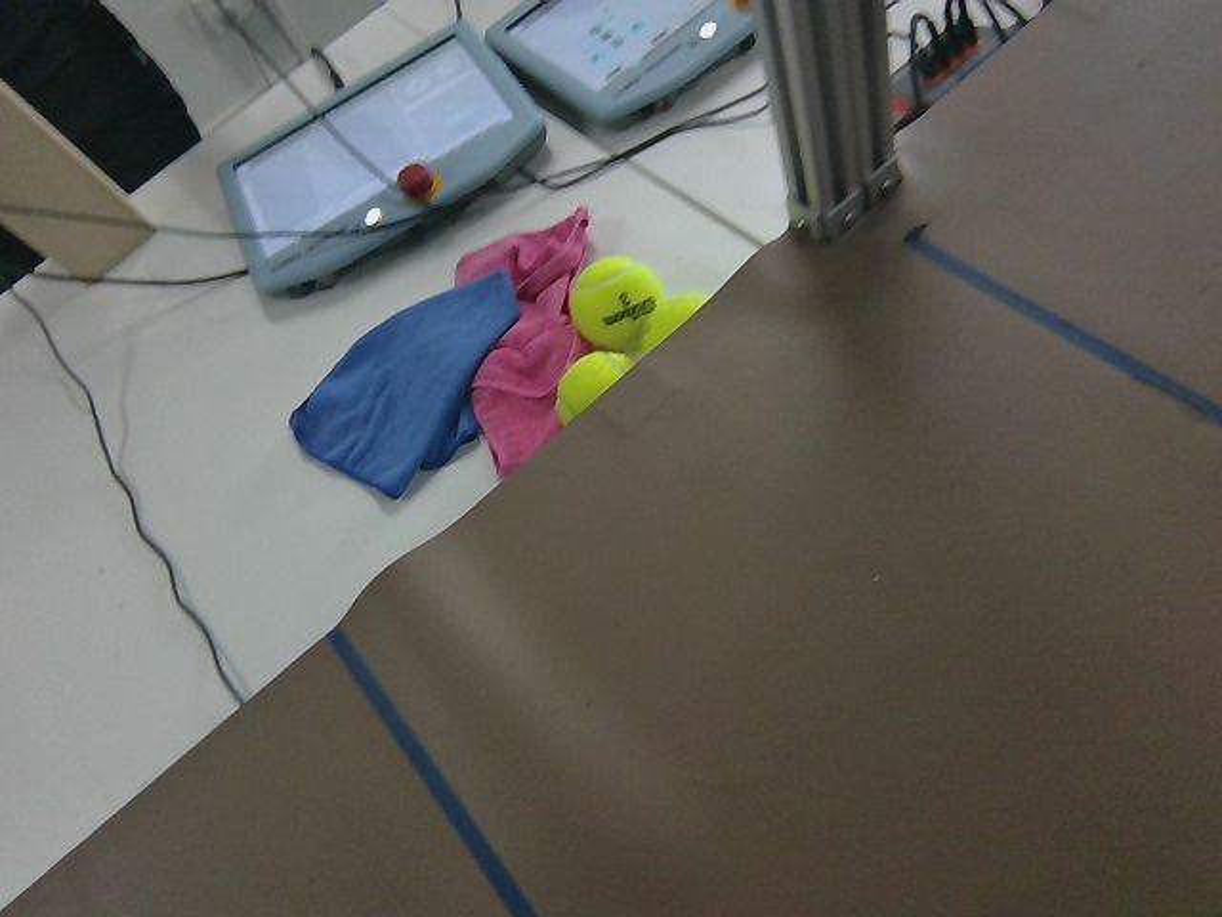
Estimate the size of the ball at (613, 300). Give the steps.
Actual size ~ 6.8 cm
Opposite edges: (593, 345), (632, 259)
Size in the image = sqrt((632 - 593)**2 + (345 - 259)**2) = 94 px
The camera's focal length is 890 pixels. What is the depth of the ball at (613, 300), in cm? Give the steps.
Distance = focal length * actual size / size in the image = 890 * 6.8 / 94 = 64.4 cm
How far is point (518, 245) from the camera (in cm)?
74.9
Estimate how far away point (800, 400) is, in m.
0.487
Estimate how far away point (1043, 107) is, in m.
0.543
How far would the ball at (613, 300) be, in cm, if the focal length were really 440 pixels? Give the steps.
Distance = focal length * actual size / size in the image = 440 * 6.8 / 94 = 31.8 cm
